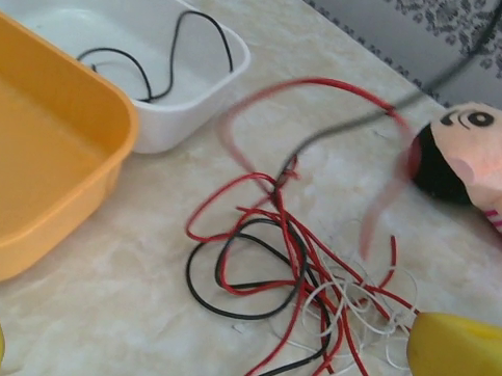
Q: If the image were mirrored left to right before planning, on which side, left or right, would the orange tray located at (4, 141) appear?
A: right
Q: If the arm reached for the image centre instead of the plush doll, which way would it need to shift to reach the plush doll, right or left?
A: right
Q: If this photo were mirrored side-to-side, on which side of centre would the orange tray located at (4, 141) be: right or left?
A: right
